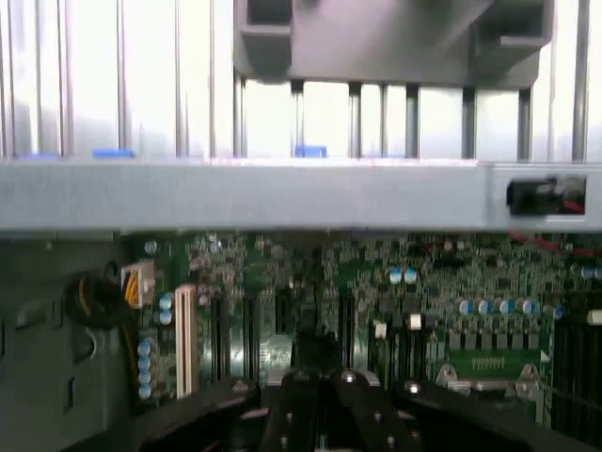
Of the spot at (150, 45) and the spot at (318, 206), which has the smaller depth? Closer: the spot at (318, 206)
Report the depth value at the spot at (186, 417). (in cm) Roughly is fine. Approximately 9 cm.
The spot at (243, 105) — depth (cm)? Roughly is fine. Its depth is about 25 cm.
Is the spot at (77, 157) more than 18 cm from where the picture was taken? yes
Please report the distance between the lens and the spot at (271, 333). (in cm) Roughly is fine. Close to 24 cm.
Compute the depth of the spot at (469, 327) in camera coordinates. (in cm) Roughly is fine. Its depth is about 24 cm.
